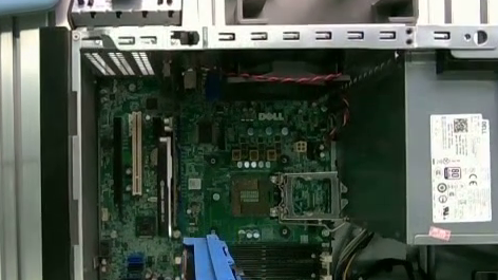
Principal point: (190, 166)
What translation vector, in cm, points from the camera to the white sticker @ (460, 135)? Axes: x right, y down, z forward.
[19.5, -2.2, 29.8]

